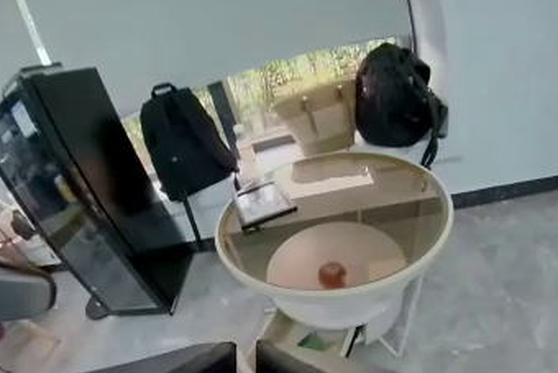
the black backpack at (189, 151) measured width (cm) = 32.7
measured depth of the black backpack at (189, 151) (cm) = 112.1
